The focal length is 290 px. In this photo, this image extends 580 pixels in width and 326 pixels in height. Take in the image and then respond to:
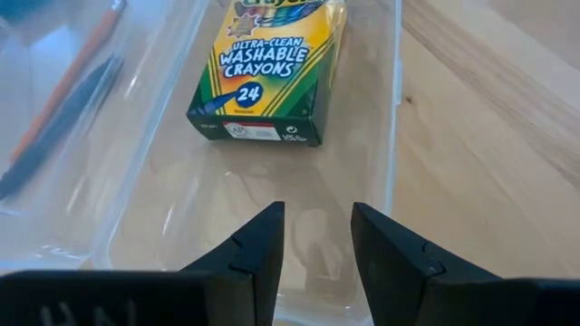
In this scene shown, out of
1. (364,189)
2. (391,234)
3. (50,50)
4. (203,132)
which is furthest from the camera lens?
(50,50)

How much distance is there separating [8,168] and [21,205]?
1.69 inches

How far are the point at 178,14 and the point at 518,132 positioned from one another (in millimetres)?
269

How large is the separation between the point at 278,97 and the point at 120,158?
13.2cm

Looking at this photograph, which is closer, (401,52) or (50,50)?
(401,52)

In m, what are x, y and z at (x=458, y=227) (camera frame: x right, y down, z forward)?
(0.078, 0.029, 0.137)

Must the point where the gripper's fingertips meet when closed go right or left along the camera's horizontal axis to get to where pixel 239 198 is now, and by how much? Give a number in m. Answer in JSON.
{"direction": "left", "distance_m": 0.041}

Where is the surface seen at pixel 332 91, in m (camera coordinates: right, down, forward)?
(0.025, -0.046, 0.185)

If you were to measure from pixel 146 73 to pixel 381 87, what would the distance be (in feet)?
0.604

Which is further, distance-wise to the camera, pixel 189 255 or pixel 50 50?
pixel 50 50

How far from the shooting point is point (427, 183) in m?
0.148

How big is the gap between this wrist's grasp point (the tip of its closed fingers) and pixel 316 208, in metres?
0.048

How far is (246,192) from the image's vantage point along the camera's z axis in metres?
0.171

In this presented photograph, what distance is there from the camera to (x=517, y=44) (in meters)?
0.167

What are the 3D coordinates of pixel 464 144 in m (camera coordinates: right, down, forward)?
(0.089, -0.011, 0.152)

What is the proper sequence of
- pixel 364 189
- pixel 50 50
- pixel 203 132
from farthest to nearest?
pixel 50 50 → pixel 203 132 → pixel 364 189

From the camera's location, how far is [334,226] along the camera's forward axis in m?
0.151

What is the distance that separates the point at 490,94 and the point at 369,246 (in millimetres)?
128

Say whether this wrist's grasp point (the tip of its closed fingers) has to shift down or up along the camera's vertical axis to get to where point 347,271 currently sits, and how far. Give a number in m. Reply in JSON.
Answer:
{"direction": "down", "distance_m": 0.032}

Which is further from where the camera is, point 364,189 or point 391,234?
point 364,189

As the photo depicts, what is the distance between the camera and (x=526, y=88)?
15.5 centimetres

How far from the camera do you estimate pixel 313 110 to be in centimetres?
14.4

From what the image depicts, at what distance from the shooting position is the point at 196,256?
163 mm

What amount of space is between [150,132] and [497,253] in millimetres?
218

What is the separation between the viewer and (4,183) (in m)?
0.226

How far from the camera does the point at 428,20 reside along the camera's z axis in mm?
189

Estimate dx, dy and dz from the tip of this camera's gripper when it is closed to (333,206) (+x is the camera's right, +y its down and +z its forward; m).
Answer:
(0.012, 0.003, 0.046)
